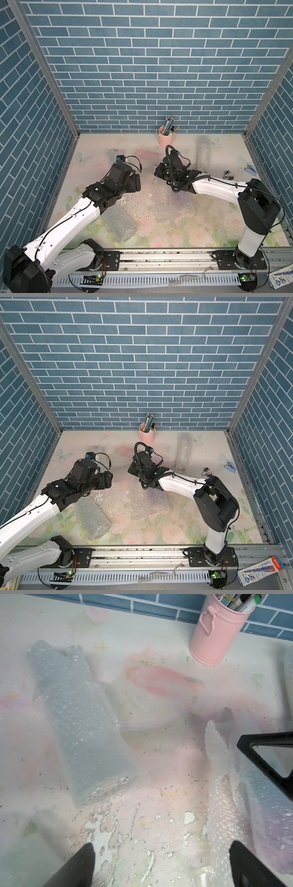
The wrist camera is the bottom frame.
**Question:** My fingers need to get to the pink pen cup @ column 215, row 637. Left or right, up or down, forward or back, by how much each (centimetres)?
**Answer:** right 11.0 cm, then up 13.1 cm, then forward 34.2 cm

